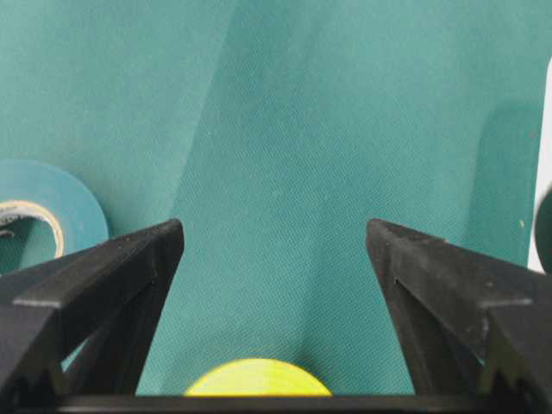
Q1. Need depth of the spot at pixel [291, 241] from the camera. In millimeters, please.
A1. 252 millimeters

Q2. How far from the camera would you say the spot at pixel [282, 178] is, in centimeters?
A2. 25.9 centimeters

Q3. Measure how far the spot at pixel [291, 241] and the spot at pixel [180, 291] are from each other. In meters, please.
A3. 0.053 meters

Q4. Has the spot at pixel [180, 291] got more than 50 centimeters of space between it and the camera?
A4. no

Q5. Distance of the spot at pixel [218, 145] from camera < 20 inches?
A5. yes

